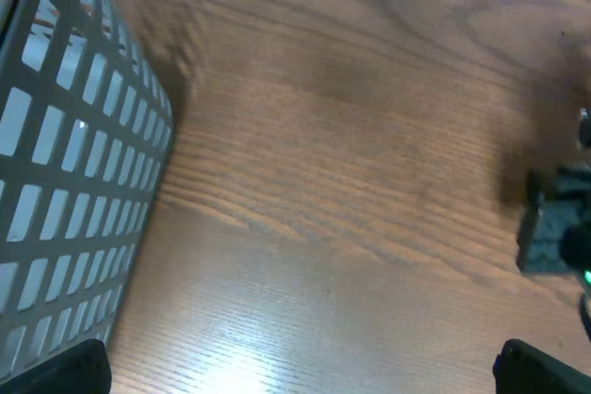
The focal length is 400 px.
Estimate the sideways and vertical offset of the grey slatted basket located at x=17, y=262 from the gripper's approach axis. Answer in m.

0.132 m to the left, 0.027 m down

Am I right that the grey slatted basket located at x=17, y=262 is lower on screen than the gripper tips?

no

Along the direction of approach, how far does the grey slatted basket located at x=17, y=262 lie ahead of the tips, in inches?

3.5 in

